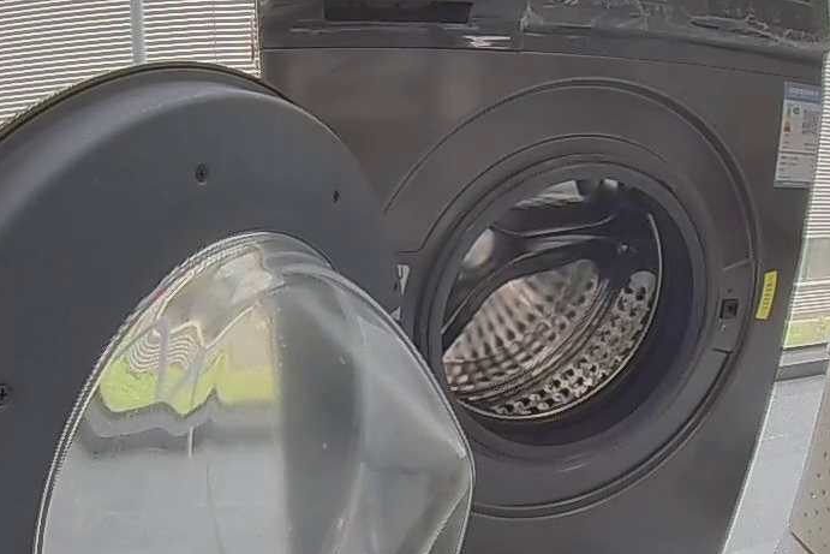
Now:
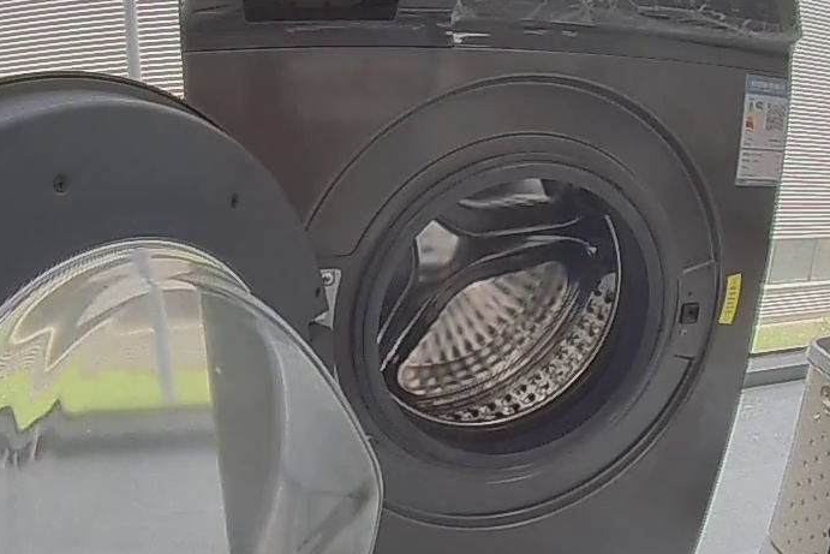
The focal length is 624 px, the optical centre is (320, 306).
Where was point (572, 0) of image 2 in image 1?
[631, 9]
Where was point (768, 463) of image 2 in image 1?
[784, 456]
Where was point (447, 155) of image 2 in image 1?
[512, 155]
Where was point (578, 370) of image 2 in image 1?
[617, 365]
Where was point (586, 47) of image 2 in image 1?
[642, 54]
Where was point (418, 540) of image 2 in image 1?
[470, 530]
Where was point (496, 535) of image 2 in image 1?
[544, 525]
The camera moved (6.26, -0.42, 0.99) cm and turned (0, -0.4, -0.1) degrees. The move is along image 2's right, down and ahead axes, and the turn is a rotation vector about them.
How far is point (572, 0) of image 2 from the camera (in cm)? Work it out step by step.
In image 1: (631, 9)
Lens distortion: too large to triangulate
Estimated depth ≈ 45.6 cm
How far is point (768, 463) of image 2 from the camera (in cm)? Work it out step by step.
In image 1: (784, 456)
Lens distortion: too large to triangulate
Estimated depth ≈ 106.3 cm
